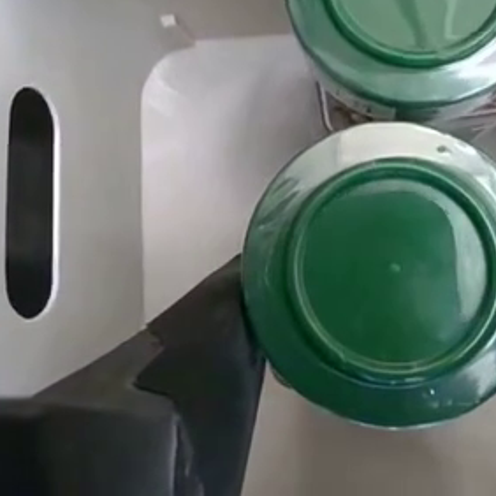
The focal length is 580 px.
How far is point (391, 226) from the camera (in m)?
0.082
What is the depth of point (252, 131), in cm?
20.4
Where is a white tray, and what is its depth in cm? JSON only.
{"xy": [81, 72], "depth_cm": 16.7}
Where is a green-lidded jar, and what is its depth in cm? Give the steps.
Location: (396, 273)
Edges: (337, 414), (448, 137)
Apparent span = sqrt((448 - 337)**2 + (414 - 137)**2) = 298 px
Real span ~ 4.3 cm
Distance = focal length * real span / apparent span = 580 * 4.3 / 298 = 8.4 cm
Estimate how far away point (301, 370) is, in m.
0.083
